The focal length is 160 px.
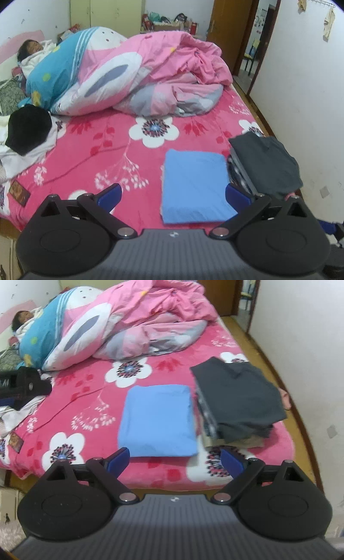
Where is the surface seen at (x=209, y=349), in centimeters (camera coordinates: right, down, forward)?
(20.0, -37.5, 85.9)

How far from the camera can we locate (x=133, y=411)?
21.26 inches

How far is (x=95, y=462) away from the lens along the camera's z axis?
3.31 inches

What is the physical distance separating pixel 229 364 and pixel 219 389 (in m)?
0.130

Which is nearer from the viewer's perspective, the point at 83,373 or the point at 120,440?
the point at 120,440

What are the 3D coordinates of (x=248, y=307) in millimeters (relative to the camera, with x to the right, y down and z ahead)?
(1526, -2211, 2486)

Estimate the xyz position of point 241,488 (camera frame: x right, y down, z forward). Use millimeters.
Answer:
(30, 33, 61)

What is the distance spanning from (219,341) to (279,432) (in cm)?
66.9

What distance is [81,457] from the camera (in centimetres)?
51.2

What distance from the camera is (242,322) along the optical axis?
2.167m

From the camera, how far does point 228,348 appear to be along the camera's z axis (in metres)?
0.878

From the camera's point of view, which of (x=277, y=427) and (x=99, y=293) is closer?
(x=277, y=427)

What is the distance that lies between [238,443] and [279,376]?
135.2 centimetres

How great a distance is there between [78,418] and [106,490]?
0.684 meters

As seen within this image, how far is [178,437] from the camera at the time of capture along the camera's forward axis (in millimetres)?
481

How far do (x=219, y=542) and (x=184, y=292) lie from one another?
128.9 cm

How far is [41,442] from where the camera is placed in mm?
539

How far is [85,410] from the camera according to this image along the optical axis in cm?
64.2

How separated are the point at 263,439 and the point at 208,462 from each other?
0.769 ft

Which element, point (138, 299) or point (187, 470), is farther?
point (138, 299)

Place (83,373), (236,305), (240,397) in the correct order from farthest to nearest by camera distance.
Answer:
1. (236,305)
2. (83,373)
3. (240,397)

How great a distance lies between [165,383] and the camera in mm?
718

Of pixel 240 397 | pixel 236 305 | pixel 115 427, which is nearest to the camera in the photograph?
pixel 240 397
